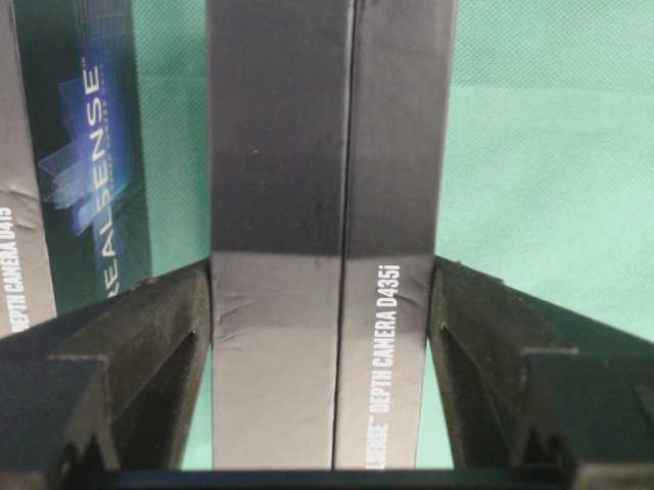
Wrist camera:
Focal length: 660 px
From where the camera stands, is point (503, 211) or point (415, 362) closer? Answer in a sentence.
Answer: Measured from the camera, the closer of point (503, 211) and point (415, 362) is point (415, 362).
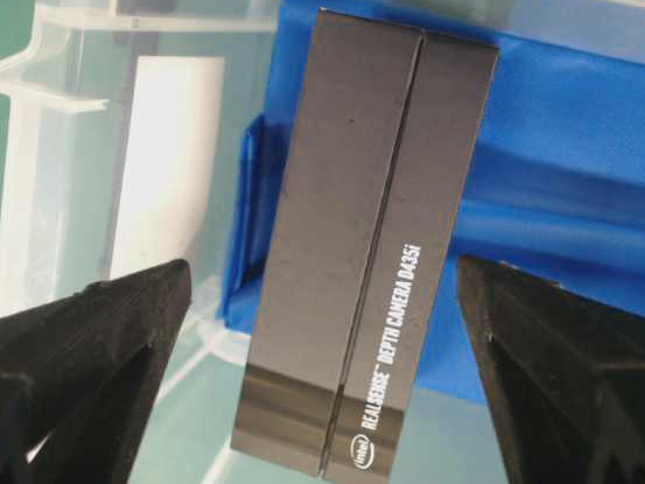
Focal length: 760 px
From where the camera stands, is point (574, 267) or point (147, 301) closer? Answer in a sentence.
Answer: Measured from the camera, the closer of point (574, 267) and point (147, 301) is point (147, 301).
